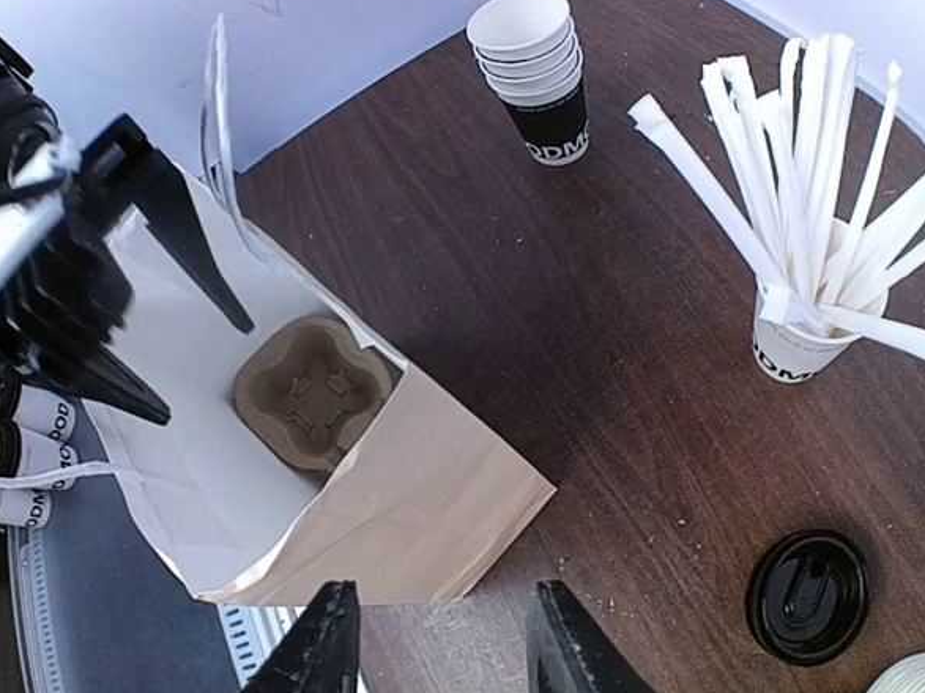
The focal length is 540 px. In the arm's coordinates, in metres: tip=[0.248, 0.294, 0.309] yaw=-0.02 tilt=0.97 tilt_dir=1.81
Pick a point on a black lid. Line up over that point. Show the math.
Black lid: at (809, 591)
Going straight down, the gripper lands at: (592, 592)
Offset right in the image ≈ 0.151 m
Offset up in the image ≈ -0.025 m
Image right, in the arm's axes = (cos(yaw), sin(yaw)) = (cos(-0.02), sin(-0.02)) = (1.000, -0.020)
Image up, in the arm's axes = (-sin(yaw), cos(yaw)) = (0.020, 1.000)
Move = offset right × image right + offset up × image up = 0.151 × (1.000, -0.020) + (-0.025) × (0.020, 1.000) = (0.150, -0.028) m
Target = tip + move = (0.248, 0.294) + (0.150, -0.028) = (0.398, 0.266) m
Length of the move = √(0.150² + (-0.028)²) = 0.153 m
Already lined up (within 0.02 m)? 0.153 ≥ 0.02, so no
